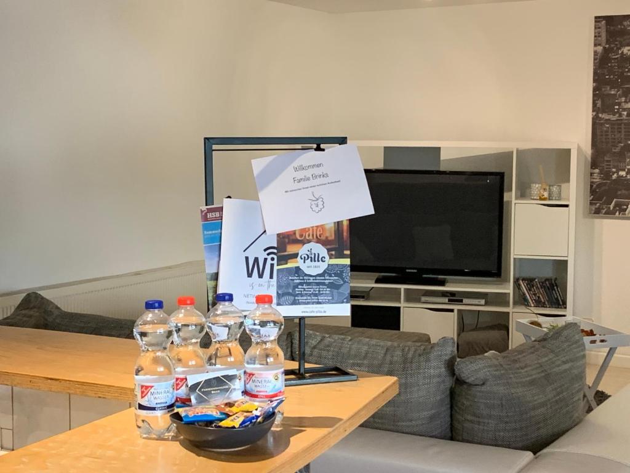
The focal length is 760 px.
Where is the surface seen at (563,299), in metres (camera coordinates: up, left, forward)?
(-0.43, -1.71, 5.28)

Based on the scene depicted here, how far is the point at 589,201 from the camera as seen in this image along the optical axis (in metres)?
5.38

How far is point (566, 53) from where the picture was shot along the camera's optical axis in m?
5.45

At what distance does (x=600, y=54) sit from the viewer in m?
5.30

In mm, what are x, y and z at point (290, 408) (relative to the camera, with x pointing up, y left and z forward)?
(-325, 46, 1449)

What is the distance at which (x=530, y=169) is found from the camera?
18.2 ft

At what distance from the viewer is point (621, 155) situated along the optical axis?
5.27 meters

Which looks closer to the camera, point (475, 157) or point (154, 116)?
point (154, 116)

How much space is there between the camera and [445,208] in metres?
5.50

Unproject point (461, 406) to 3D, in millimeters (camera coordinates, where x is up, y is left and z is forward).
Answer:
(-456, -395, 2057)

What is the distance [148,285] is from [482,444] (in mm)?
2872

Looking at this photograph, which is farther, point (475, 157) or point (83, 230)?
point (475, 157)

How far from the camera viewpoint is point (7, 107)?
3.67 m

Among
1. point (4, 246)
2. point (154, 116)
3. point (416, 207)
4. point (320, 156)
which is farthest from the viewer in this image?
point (416, 207)

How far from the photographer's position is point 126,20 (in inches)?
172

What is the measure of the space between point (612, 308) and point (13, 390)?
14.7ft

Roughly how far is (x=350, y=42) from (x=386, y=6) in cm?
43

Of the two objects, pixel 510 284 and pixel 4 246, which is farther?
pixel 510 284

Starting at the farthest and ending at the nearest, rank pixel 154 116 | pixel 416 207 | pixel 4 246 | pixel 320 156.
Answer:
pixel 416 207
pixel 154 116
pixel 4 246
pixel 320 156

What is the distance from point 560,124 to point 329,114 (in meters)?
1.77

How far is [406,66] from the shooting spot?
19.4 ft

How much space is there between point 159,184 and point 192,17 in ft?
3.69

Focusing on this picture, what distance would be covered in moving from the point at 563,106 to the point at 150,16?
9.63 feet
